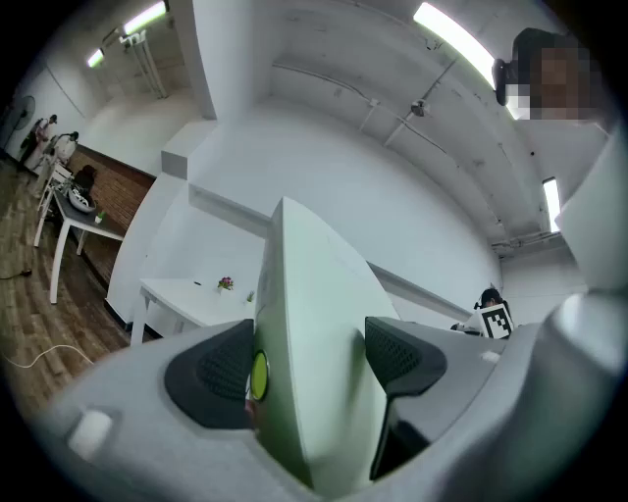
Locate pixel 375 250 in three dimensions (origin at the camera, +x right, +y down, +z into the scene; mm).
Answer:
(550, 13, 1277)

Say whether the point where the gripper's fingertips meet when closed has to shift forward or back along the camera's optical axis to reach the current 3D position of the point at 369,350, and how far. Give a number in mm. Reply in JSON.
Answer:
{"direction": "back", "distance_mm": 28}

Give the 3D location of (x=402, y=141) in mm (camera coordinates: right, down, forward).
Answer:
(1098, -1336, 1436)

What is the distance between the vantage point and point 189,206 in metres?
1.139

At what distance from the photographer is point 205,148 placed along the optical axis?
1.005m

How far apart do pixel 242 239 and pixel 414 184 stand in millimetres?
2067

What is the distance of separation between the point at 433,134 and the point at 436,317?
2199 mm

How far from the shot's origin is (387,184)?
1472 millimetres

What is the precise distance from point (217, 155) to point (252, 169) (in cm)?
41.6

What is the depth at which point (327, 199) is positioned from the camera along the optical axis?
1.266m

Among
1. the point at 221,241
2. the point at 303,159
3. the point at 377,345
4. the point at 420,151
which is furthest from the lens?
the point at 420,151

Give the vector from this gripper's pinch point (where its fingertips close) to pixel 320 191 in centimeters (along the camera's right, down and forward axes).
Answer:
(4.7, -56.5, 115.6)

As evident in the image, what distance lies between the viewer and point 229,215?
1212mm

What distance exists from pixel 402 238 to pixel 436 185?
1.253 metres

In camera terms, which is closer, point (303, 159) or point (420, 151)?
point (303, 159)

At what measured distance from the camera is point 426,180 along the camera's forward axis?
166.7 cm

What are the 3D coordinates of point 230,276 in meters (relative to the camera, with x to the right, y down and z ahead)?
(-0.701, 0.234, 1.128)

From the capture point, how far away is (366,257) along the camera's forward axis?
1.242 metres

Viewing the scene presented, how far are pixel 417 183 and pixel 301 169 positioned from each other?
150.1 cm

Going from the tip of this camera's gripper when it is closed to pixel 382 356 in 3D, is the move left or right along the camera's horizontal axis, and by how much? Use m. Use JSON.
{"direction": "right", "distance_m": 0.029}

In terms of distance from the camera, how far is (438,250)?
1484mm

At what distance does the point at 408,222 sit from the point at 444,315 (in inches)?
55.84

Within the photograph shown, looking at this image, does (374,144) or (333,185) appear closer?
(333,185)

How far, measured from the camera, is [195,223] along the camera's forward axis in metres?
1.132

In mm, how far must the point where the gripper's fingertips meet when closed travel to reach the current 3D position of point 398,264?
1449

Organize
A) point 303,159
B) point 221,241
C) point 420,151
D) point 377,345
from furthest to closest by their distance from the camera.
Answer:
point 420,151 > point 303,159 > point 221,241 > point 377,345

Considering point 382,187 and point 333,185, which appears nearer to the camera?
point 333,185
